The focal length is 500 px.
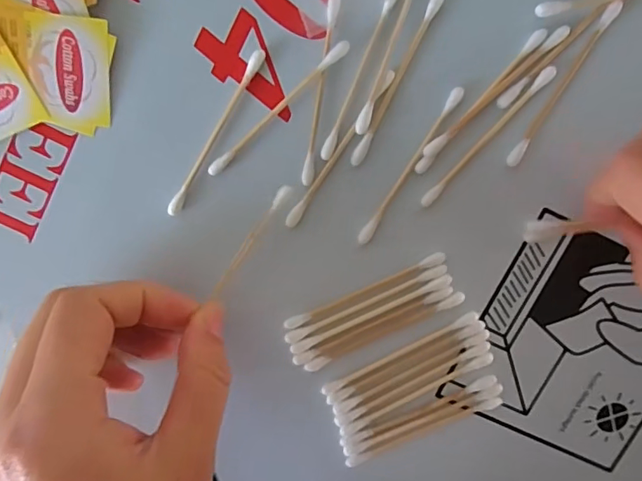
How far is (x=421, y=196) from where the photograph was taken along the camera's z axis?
19.9 cm

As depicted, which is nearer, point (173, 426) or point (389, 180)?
point (173, 426)

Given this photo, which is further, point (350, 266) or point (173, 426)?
point (350, 266)

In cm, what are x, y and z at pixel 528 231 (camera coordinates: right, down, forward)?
(8.5, -0.4, 20.4)

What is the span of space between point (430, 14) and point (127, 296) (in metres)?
0.150

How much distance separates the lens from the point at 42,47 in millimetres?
182

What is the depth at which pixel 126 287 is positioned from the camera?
0.565 feet

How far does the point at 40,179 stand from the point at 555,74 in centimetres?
20.5

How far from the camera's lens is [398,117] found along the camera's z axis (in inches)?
7.57

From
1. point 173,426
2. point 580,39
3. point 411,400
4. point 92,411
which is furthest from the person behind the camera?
point 411,400

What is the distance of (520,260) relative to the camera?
207mm

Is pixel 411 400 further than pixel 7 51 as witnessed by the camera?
Yes

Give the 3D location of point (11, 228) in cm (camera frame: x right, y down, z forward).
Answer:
(-12.3, -0.5, 20.2)

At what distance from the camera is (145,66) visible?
0.188m

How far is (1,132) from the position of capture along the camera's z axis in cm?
19.3

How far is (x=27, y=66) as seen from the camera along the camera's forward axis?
0.604 feet

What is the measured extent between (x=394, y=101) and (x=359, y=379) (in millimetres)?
115

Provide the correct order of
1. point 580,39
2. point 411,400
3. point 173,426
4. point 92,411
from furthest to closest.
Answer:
point 411,400, point 580,39, point 173,426, point 92,411

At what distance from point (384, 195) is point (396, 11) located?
0.229 feet

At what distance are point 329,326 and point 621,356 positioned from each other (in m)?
0.126

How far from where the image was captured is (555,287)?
0.210m

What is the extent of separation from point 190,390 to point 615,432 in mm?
184

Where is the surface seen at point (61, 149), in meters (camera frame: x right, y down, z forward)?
(-0.102, -0.036, 0.199)
